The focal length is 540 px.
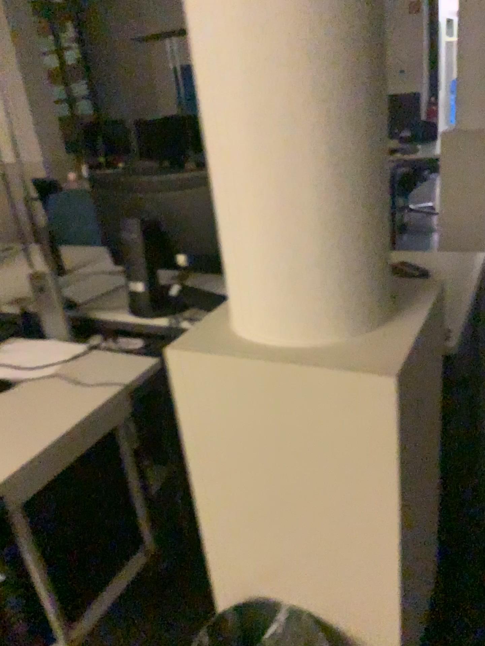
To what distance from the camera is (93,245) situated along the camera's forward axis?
9.49 ft

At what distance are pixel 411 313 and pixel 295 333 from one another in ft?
0.85

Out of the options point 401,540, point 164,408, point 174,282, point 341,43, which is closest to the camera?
point 341,43

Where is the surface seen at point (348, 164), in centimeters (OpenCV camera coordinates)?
(18, -26, 93)

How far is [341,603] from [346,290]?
0.70m

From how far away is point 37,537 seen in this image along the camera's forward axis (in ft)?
4.33

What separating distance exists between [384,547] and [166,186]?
1242 millimetres

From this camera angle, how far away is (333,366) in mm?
963

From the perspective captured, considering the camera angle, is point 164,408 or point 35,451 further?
point 164,408

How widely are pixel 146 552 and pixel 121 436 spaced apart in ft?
1.28

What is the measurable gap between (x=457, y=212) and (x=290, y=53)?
3.24 metres

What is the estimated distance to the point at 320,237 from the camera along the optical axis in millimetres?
960

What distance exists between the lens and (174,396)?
1.17m

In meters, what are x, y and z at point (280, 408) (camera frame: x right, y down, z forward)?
(0.07, 0.18, 1.03)

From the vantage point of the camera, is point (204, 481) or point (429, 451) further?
point (429, 451)

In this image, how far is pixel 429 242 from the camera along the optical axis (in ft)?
12.9

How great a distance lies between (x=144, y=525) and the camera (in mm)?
1635

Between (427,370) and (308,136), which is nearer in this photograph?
(308,136)

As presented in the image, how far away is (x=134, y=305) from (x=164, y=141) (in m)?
3.30

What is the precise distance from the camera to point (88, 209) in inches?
113

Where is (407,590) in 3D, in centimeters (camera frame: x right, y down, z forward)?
(39, 64, 127)

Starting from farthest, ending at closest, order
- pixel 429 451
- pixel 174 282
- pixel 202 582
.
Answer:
pixel 174 282
pixel 202 582
pixel 429 451

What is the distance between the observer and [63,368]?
1616 millimetres
